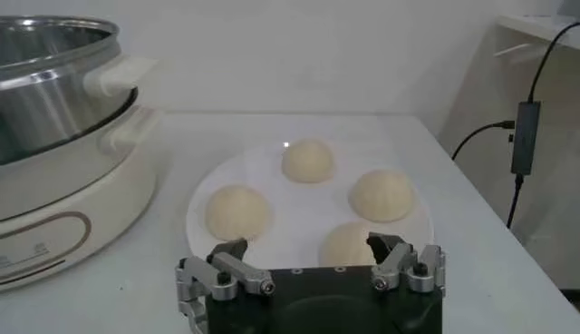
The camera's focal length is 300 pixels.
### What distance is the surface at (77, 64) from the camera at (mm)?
From the lens, the surface at (77, 64) is about 276 millimetres away.

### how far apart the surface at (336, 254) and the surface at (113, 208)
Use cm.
The surface at (336, 254) and the surface at (113, 208) sit about 27.2 centimetres from each other.

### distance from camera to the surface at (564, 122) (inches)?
From the lens, the surface at (564, 122) is about 22.2 inches away.

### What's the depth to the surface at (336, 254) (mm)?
From the viewpoint of this photo, the surface at (336, 254) is 334 millimetres away.

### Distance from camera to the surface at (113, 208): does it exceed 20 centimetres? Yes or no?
Yes

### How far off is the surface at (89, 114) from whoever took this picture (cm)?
The camera is separated from the surface at (89, 114) by 29.6 centimetres.

